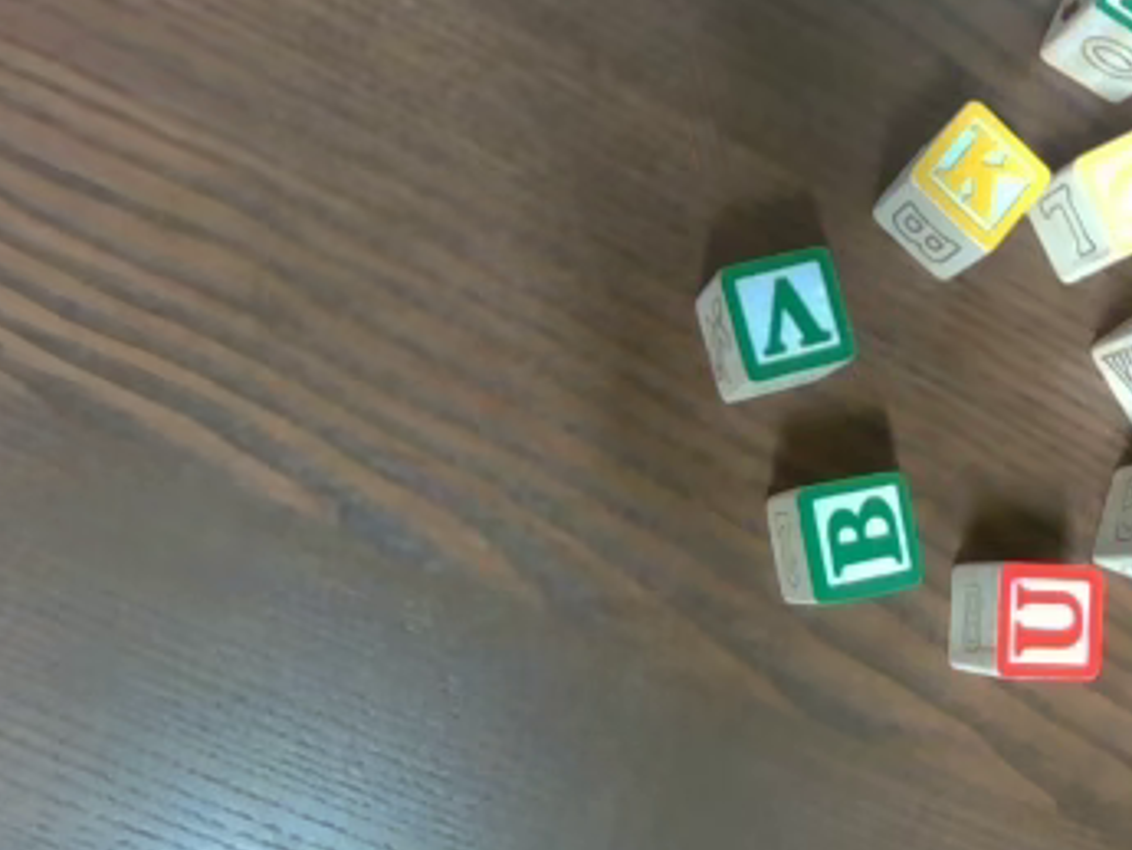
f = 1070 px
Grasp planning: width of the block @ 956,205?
roughly 4.0 cm
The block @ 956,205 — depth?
roughly 27.8 cm
